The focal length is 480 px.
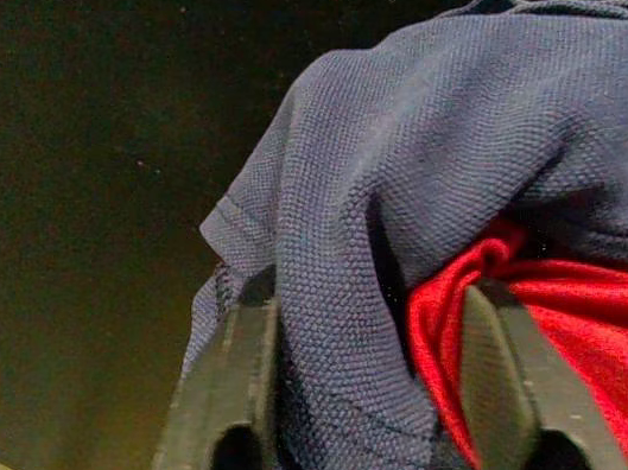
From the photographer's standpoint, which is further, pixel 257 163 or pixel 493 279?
pixel 257 163

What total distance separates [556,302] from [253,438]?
0.068 m

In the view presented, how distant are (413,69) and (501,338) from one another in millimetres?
63

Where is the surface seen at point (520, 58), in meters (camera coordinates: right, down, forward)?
(0.045, -0.039, 0.103)

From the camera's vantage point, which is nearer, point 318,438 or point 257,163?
point 318,438

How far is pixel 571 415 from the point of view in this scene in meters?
0.068

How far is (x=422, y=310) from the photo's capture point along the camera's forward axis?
0.313ft

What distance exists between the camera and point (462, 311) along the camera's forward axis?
94 mm

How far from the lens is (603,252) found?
0.322 feet

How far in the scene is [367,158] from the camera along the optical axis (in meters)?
0.093

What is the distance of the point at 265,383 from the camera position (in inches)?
2.89

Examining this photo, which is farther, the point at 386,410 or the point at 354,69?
the point at 354,69

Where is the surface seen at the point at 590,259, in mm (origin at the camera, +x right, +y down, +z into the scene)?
(59, 5, 101)

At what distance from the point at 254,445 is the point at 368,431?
25 mm

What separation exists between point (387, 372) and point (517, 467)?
0.025m

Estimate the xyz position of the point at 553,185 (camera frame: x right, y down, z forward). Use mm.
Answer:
(45, -9, 89)

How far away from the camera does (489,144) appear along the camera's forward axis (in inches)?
3.53

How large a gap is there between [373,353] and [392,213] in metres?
0.026

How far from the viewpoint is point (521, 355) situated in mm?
77

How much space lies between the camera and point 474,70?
0.101 meters
